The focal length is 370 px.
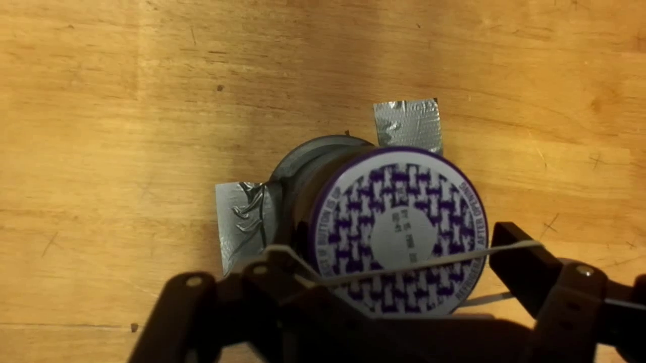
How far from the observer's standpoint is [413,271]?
0.415 feet

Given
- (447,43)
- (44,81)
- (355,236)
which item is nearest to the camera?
(355,236)

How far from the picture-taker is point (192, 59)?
246 millimetres

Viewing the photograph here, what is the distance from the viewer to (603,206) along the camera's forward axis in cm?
28.9

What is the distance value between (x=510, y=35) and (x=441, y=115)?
83 mm

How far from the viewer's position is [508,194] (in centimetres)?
27.9

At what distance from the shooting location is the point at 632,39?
29.3 centimetres

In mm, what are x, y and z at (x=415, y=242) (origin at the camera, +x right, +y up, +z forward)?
(31, -20, 127)

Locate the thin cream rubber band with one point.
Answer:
(414, 266)

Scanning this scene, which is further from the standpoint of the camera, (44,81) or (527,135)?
(527,135)

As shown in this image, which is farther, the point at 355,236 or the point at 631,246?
the point at 631,246

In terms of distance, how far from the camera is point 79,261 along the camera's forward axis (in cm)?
23.6

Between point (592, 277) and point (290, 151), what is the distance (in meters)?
0.185

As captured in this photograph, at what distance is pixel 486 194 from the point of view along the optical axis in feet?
0.906

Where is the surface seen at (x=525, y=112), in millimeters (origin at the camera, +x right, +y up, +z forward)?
(152, 54, 281)

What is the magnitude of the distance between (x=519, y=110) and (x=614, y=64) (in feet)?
0.293

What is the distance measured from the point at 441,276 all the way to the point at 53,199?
0.779ft

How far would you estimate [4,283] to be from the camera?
9.04 inches
